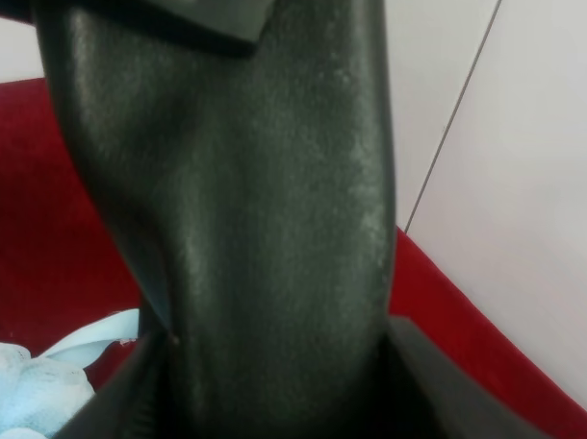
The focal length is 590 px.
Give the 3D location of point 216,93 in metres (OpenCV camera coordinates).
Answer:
(-0.011, -0.018, 0.087)

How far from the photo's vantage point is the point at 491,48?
15.80 inches

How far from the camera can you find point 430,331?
0.439 meters

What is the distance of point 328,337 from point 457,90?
376 millimetres

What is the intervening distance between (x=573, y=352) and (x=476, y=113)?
0.178 m

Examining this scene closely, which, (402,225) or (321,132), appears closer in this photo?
(321,132)

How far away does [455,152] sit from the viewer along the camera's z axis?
0.452 m

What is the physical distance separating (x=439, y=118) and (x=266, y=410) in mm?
394

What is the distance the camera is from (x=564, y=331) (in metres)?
0.406

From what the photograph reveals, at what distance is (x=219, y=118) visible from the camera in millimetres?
88

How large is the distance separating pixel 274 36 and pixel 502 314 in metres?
0.406

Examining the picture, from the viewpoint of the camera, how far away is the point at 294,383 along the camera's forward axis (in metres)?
0.095

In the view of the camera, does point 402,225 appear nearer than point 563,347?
No

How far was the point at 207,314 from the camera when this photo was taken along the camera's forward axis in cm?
9.1

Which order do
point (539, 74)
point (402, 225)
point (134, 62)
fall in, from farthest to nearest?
point (402, 225) → point (539, 74) → point (134, 62)

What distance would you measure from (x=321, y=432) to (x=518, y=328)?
1.239ft

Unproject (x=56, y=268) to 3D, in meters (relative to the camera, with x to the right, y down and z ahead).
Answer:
(-0.166, 0.035, 0.417)

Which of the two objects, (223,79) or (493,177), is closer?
(223,79)

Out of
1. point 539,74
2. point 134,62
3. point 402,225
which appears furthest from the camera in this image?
point 402,225

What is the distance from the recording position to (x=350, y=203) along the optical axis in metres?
0.092

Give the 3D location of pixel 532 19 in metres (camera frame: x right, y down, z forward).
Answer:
(0.147, -0.123, 0.370)

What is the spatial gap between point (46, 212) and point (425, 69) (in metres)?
0.310

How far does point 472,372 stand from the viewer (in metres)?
0.416
